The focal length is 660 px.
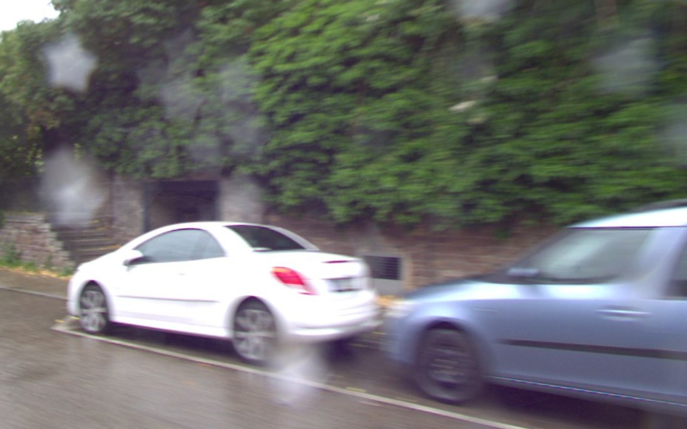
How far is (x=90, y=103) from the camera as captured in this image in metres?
14.1

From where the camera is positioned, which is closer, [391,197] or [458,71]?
[458,71]

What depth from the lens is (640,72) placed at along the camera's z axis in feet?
27.3

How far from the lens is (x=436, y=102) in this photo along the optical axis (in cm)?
1005

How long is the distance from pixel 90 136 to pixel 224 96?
4.48m

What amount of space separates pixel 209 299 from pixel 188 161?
21.3ft

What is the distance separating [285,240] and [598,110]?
19.5 feet

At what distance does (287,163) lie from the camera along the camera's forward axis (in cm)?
1100

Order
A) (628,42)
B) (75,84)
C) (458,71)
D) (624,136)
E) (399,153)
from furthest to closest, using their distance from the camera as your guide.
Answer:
1. (75,84)
2. (399,153)
3. (458,71)
4. (624,136)
5. (628,42)

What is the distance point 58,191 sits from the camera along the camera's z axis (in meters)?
17.1

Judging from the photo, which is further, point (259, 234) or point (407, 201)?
point (259, 234)

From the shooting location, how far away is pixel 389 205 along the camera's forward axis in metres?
10.2

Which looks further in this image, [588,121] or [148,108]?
[148,108]

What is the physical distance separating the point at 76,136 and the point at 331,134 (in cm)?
670

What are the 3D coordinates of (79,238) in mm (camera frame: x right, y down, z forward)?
(-6425, 581, 15472)

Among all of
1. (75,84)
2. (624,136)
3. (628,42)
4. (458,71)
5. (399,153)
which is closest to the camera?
(628,42)

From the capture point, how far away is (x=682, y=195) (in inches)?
328

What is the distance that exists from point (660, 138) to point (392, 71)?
3.61 metres

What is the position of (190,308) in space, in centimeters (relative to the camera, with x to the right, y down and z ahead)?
(-159, 94, 674)

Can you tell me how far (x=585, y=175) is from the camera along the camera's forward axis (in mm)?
8841

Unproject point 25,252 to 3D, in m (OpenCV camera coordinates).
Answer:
(-7.54, 0.90, 14.91)

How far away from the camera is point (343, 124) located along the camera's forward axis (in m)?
10.6

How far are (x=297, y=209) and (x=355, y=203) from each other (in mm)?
1200
